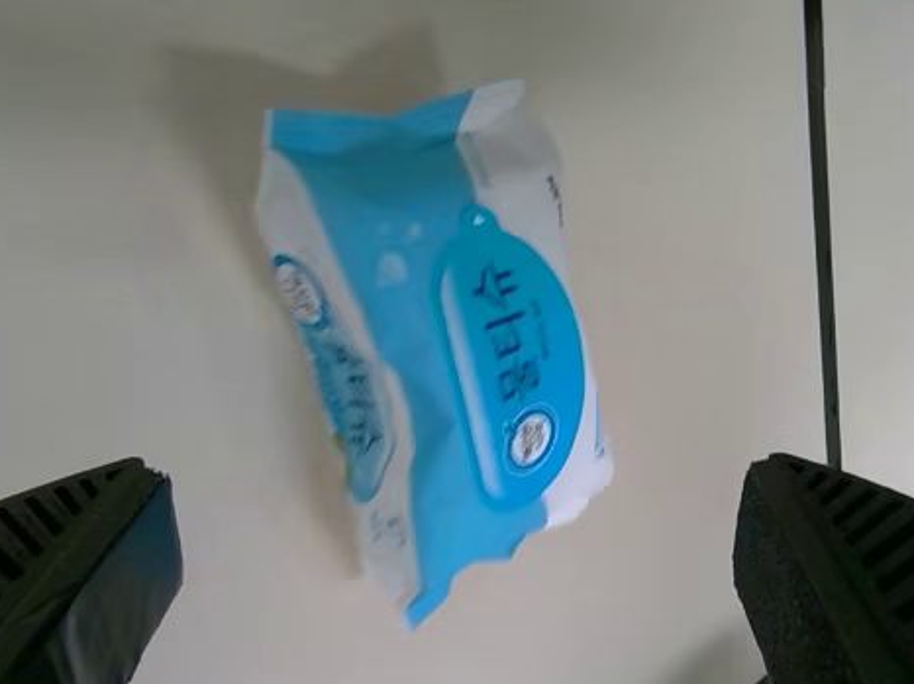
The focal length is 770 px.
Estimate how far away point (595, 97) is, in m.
0.28
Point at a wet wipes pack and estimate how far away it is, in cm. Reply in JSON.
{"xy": [412, 226], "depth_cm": 17.2}
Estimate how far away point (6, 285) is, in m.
0.17
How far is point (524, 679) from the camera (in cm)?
29.7
